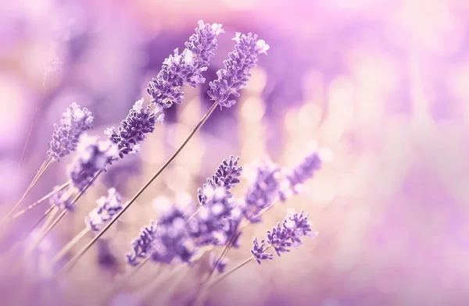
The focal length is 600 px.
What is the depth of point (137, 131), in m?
0.25
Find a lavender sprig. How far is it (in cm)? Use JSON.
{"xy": [184, 66], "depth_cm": 24.7}
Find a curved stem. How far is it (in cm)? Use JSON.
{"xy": [138, 193], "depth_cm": 23.7}
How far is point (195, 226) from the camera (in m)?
0.23
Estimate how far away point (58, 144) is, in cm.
25.6
